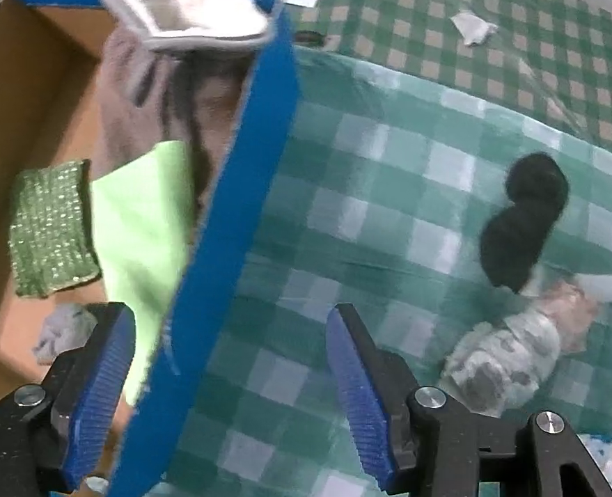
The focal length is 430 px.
The black sock at pixel x=523, y=223 appears at a camera distance of twenty-four centimetres.
The z-distance from the camera to the green checked cloth at pixel x=387, y=202 is twenty-nine centimetres.
Of point x=131, y=21 and point x=100, y=429, the one in front from the camera's view is point x=100, y=429.
